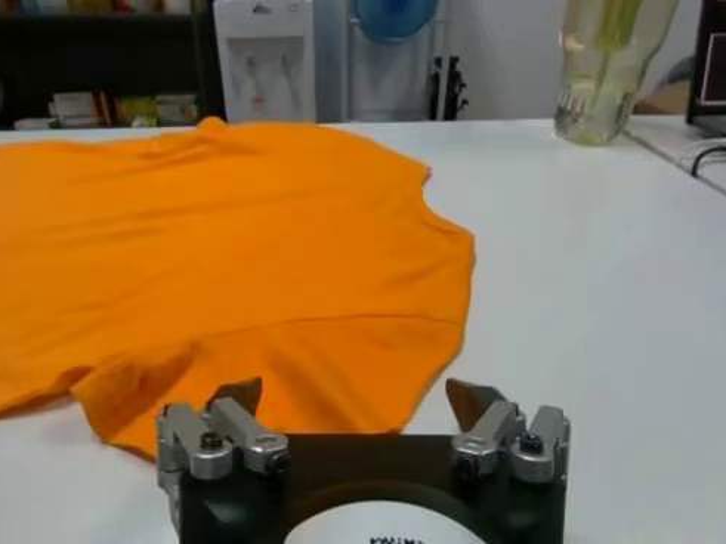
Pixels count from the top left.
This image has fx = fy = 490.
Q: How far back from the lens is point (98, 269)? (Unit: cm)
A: 34 cm
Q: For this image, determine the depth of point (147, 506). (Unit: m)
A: 0.20 m
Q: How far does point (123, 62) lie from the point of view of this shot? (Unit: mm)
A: 1776 mm
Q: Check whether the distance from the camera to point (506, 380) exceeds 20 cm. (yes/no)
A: yes
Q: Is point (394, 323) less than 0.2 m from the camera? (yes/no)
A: no
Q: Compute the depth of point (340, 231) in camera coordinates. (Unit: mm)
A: 395 mm
